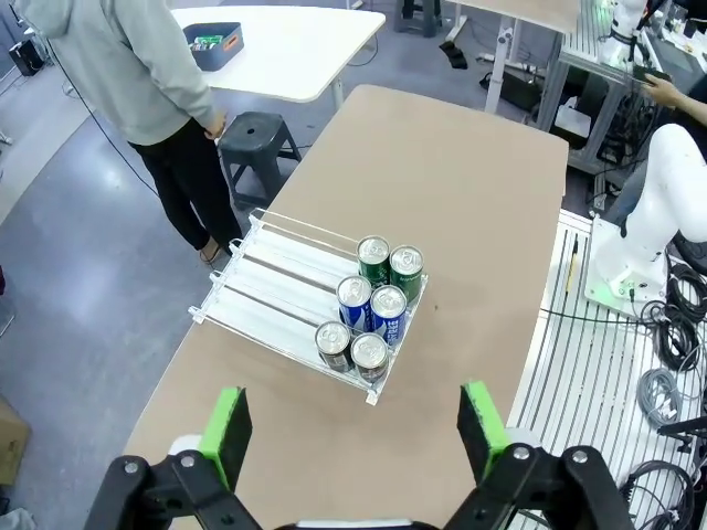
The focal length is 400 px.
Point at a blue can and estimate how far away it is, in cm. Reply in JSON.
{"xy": [389, 303], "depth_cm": 56.4}
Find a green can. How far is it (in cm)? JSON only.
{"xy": [405, 258], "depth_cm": 59.8}
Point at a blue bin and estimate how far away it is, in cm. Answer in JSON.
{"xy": [212, 60], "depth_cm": 113.7}
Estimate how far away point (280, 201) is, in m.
0.846
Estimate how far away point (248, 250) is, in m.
0.787
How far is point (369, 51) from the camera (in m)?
2.669
